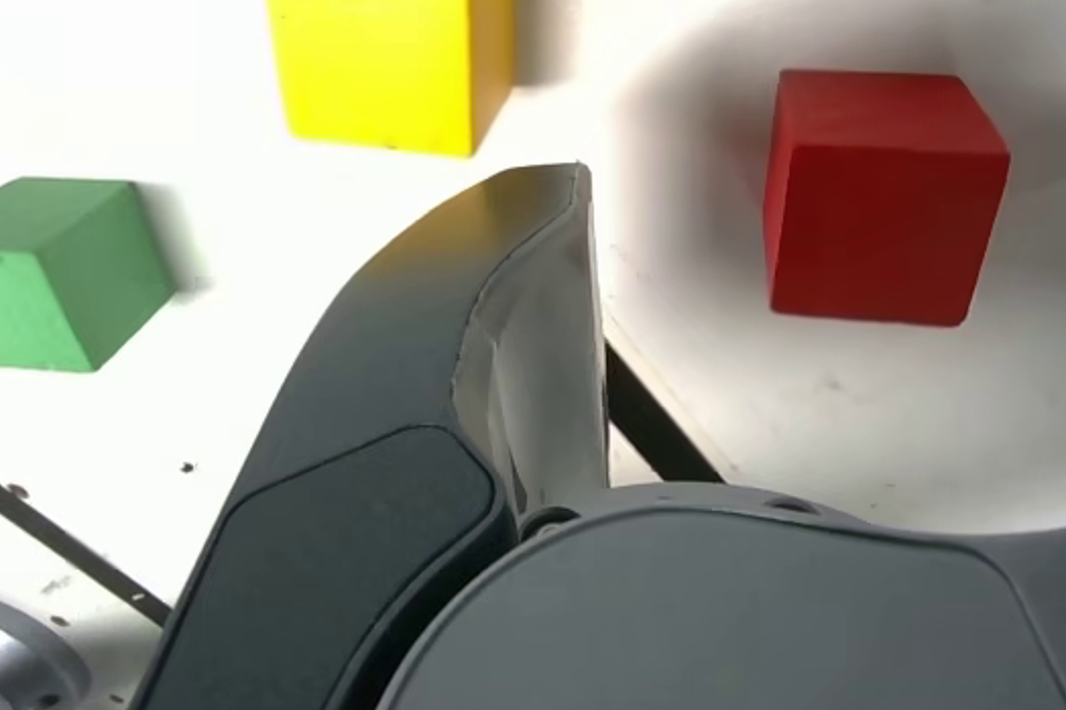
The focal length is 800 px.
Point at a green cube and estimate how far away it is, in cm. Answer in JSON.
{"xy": [49, 269], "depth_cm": 20.2}
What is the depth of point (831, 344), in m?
0.222
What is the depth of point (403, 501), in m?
0.068
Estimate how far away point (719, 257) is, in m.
0.212
